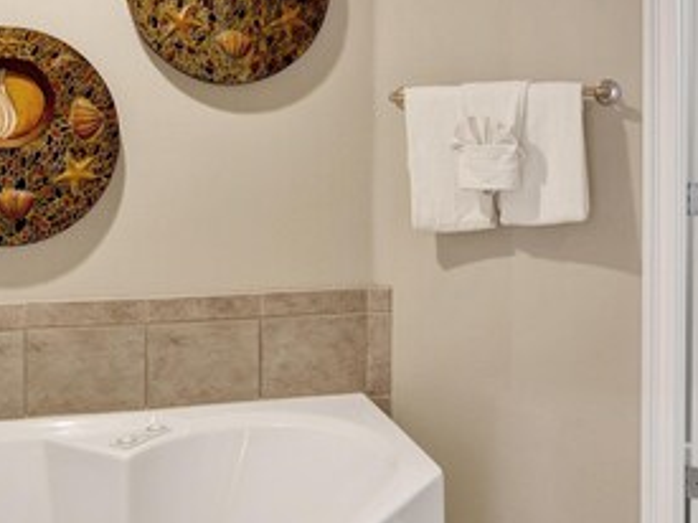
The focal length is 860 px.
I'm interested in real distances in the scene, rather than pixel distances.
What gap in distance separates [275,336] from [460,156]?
0.74 m

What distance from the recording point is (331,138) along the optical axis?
2503mm

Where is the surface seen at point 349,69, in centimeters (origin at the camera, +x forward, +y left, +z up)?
(249, 0, 57)

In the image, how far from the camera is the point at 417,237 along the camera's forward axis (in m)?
2.53

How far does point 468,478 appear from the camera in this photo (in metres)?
2.57

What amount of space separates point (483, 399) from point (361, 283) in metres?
0.48

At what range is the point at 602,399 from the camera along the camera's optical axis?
7.83 feet

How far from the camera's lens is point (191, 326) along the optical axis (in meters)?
2.42

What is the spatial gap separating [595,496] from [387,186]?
1.01m

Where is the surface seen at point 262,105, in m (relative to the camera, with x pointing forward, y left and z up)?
(2.42, 0.25, 0.45)

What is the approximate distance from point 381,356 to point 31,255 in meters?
1.04

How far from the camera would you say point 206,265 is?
8.00 feet

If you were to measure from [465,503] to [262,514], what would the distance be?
63 centimetres

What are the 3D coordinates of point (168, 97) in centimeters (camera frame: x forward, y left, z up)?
(234, 50, 46)

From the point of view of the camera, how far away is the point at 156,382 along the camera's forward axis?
241 centimetres

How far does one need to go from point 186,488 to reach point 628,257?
4.22ft

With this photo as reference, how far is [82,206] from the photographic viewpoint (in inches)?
89.3

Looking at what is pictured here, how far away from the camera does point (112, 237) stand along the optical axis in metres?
2.34
